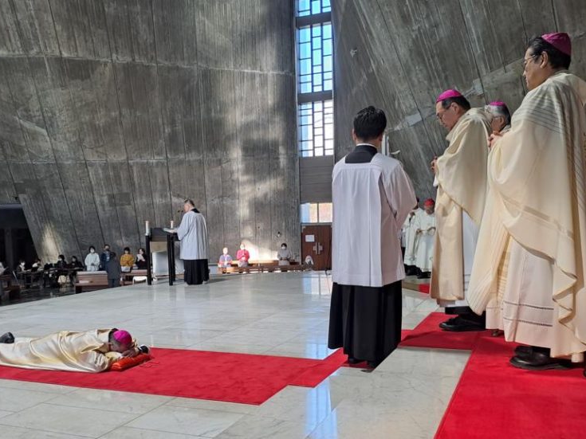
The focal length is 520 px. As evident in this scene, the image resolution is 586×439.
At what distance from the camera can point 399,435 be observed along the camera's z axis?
1.86m

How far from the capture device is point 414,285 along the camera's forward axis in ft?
24.6

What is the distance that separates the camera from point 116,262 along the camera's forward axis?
14.1 m

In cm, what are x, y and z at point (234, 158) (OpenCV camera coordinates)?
(-199, -207, 1736)

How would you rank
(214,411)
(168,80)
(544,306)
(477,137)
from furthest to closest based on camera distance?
1. (168,80)
2. (477,137)
3. (214,411)
4. (544,306)

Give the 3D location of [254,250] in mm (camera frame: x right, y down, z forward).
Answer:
(-1312, 1067, 17691)

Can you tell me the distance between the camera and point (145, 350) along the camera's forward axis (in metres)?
4.06

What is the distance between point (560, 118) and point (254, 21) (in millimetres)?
16175

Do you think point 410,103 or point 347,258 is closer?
point 347,258

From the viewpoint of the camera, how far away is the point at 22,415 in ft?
9.53

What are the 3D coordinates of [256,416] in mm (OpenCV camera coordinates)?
(-178, 957, 2506)

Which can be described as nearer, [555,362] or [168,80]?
[555,362]

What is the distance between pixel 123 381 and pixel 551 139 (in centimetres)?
300

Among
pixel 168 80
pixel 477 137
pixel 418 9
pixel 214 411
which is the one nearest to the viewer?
pixel 214 411

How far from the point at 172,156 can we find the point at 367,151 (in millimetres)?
14415

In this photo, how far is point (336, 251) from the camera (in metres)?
3.25

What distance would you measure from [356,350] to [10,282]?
47.5 ft

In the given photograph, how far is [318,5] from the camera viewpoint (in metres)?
18.5

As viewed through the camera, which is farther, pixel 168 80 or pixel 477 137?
pixel 168 80

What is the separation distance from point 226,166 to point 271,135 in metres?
1.88

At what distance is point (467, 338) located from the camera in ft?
10.9

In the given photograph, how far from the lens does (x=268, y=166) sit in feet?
57.9

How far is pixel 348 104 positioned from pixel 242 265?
228 inches
